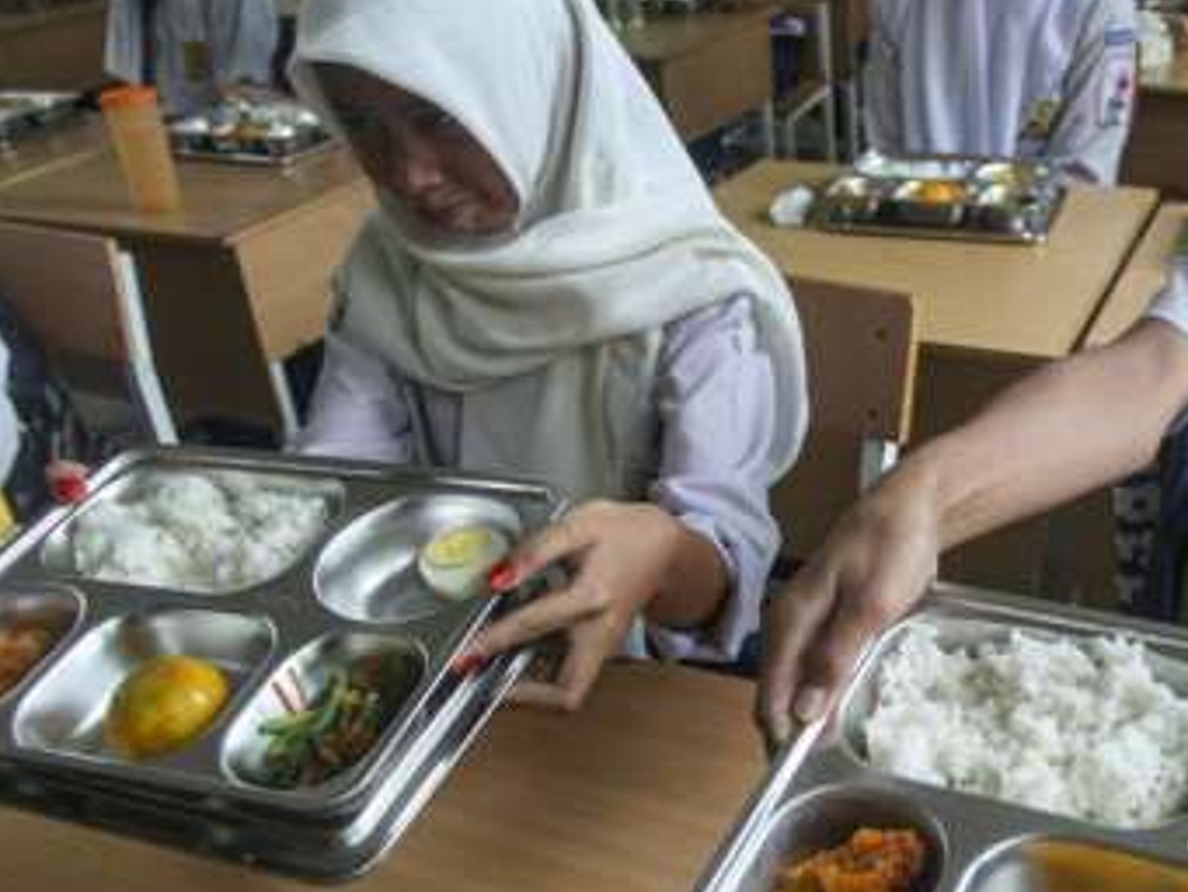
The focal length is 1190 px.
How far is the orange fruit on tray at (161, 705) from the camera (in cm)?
96.6
